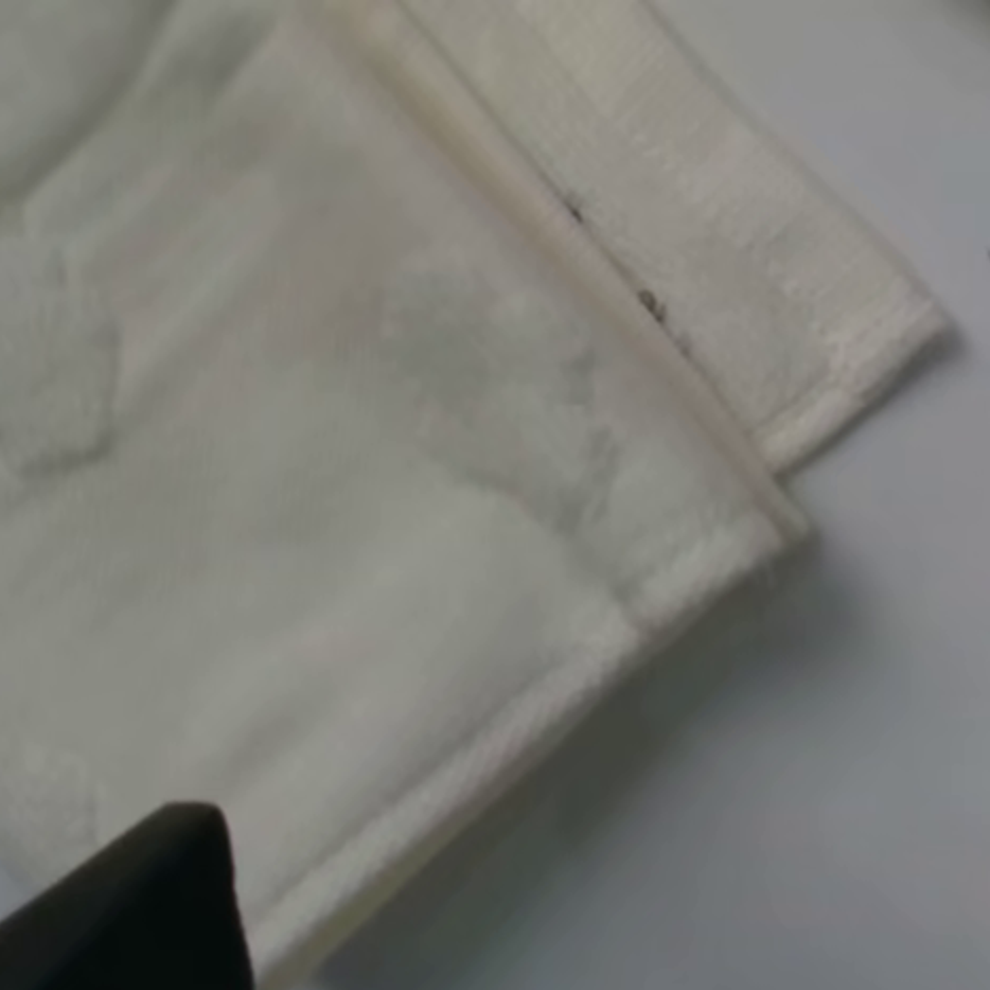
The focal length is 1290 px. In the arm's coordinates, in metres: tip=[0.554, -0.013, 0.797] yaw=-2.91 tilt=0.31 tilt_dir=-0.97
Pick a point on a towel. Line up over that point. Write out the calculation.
Towel: at (367, 475)
Where the gripper would land: (727, 668)
Offset right in the image ≈ -0.049 m
Offset up in the image ≈ 0.028 m
Image right, in the arm's axes = (cos(yaw), sin(yaw)) = (cos(-2.91), sin(-2.91)) = (-0.973, -0.230)
Image up, in the arm's axes = (-sin(yaw), cos(yaw)) = (0.230, -0.973)
Move = offset right × image right + offset up × image up = -0.049 × (-0.973, -0.230) + 0.028 × (0.230, -0.973) = (0.054, -0.016) m
Goal = tip + move = (0.554, -0.013) + (0.054, -0.016) = (0.608, -0.029) m
Distance to move = √(0.054² + (-0.016)²) = 0.056 m
Already lined up (within 0.02 m)? 0.056 ≥ 0.02, so no
